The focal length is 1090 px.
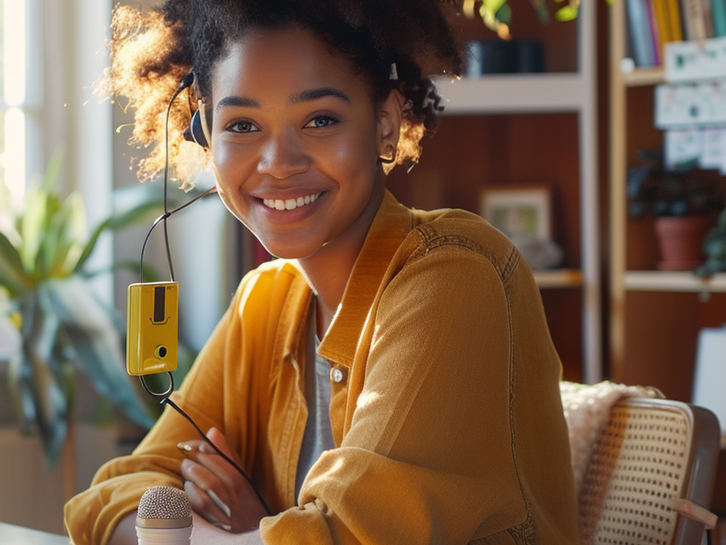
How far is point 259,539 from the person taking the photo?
99cm

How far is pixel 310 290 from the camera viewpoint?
1.44 m

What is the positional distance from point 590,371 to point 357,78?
5.27 feet

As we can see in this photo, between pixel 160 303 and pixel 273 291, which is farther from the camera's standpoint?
pixel 273 291

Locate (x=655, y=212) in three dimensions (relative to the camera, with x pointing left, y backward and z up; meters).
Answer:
(-0.70, -2.70, 0.15)

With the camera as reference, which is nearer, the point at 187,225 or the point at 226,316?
the point at 226,316

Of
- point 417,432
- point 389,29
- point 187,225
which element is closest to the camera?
point 417,432

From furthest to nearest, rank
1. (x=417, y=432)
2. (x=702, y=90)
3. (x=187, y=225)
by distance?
(x=187, y=225) → (x=702, y=90) → (x=417, y=432)

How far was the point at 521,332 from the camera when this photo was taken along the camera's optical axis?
1.16 metres

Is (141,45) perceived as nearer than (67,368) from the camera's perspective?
Yes

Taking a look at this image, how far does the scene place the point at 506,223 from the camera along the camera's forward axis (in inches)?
114

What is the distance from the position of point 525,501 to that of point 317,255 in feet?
1.36

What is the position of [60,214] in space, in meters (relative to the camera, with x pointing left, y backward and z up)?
(0.81, -2.85, 0.15)

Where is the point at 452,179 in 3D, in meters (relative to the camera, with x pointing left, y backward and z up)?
(-0.24, -2.94, 0.25)

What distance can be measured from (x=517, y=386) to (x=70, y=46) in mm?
2532

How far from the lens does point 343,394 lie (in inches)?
49.2

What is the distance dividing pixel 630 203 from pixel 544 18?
0.56 metres

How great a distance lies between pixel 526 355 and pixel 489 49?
5.66ft

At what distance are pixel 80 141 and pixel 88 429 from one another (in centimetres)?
88

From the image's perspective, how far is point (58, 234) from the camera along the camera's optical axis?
281 centimetres

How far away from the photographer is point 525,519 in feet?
3.54

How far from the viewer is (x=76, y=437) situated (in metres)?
3.08

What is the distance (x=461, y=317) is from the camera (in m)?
1.06
